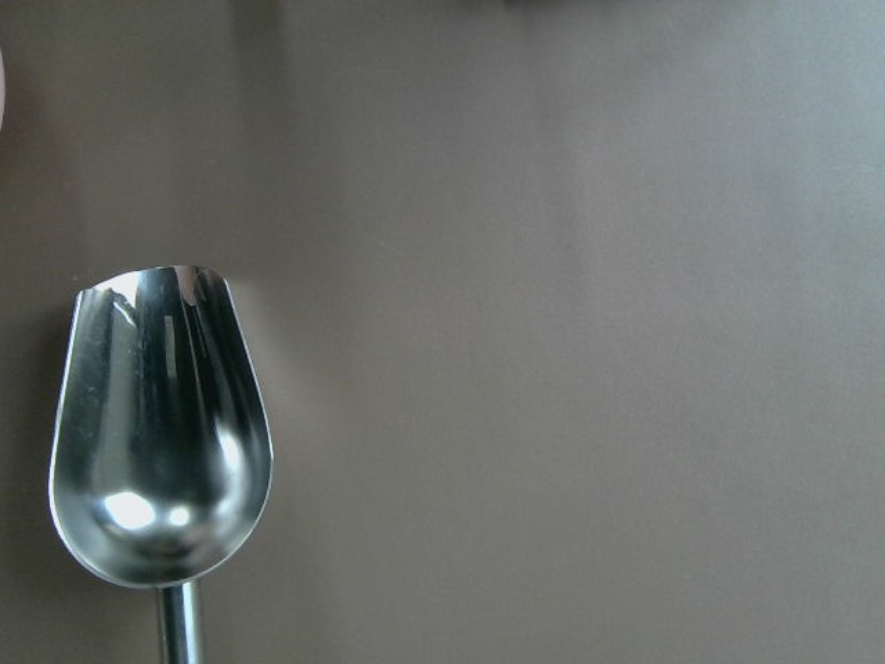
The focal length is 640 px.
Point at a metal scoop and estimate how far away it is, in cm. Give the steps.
Pixel: (163, 457)
Opposite edges: (146, 586), (185, 266)
Size in pixels = sqrt((185 - 146)**2 + (586 - 266)**2) = 322 px
Real size ~ 14.8 cm
Distance from the camera = focal length * real size / size in pixels = 640 * 14.8 / 322 = 29.4 cm
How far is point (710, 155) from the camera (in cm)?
34.9
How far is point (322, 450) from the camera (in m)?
0.330
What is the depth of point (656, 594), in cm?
34.2
